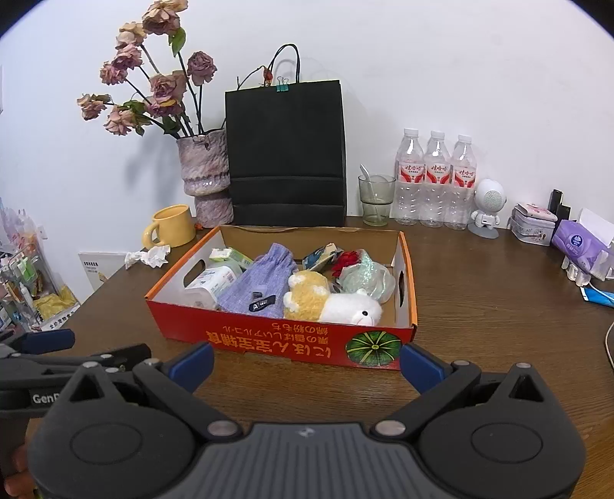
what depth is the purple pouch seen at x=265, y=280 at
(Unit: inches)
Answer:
16.5
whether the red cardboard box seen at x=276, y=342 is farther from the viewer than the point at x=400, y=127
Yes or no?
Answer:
no
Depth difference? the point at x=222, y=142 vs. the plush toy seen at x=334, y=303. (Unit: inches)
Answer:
10.3
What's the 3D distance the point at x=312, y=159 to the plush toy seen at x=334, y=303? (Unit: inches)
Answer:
13.5
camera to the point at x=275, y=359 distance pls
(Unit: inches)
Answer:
13.1
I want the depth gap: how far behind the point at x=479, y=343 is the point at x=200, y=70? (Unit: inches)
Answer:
3.7
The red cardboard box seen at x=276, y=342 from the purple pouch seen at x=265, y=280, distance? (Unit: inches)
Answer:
5.1
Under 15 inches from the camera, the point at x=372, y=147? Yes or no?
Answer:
no
